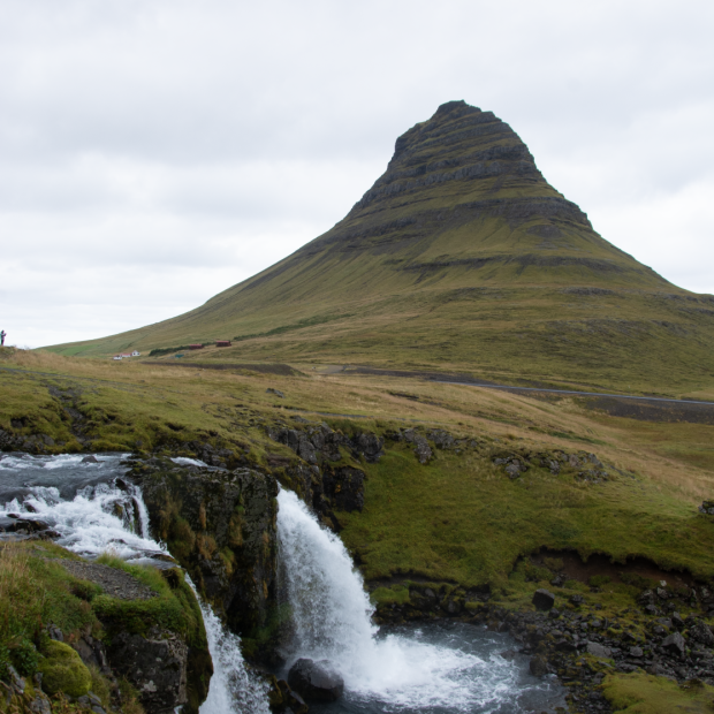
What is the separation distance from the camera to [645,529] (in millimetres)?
31438

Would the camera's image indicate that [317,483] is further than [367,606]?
Yes

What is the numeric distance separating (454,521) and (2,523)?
87.2ft

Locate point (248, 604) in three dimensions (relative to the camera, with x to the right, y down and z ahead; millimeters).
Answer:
(-4935, 11202, 22812)

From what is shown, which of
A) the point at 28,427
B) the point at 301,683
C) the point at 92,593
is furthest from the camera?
the point at 28,427

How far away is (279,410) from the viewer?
4103cm

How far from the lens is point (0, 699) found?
283 inches

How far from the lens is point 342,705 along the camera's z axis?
21.1 metres

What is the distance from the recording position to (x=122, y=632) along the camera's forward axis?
1185 centimetres

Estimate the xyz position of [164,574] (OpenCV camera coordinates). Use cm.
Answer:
(-562, 632, 1466)

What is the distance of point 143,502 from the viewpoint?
66.6 feet

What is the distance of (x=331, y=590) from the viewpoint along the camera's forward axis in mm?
26438

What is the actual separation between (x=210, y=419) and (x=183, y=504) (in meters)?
12.3

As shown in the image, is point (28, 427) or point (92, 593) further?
point (28, 427)

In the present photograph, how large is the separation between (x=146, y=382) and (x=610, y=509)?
127 ft

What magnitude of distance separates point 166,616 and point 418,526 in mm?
24003

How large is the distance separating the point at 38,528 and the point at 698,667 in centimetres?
2727

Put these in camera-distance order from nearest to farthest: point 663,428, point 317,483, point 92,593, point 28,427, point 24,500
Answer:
point 92,593 → point 24,500 → point 28,427 → point 317,483 → point 663,428

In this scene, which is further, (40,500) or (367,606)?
(367,606)

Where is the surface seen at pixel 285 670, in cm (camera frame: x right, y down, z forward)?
(-323, 1408, 2256)

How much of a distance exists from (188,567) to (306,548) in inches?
299

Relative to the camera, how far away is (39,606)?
987cm

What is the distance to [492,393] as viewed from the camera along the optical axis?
78.9 metres
